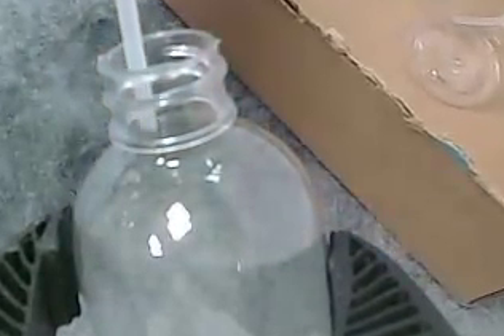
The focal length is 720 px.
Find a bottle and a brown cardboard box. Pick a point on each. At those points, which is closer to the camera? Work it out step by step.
Bottle: at (198, 238), depth ≈ 11.8 cm
Brown cardboard box: at (493, 161), depth ≈ 26.3 cm
Depths: 11.8 < 26.3
Answer: bottle
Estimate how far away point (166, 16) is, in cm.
26.5
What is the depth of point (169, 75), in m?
0.119
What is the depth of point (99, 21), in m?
0.250
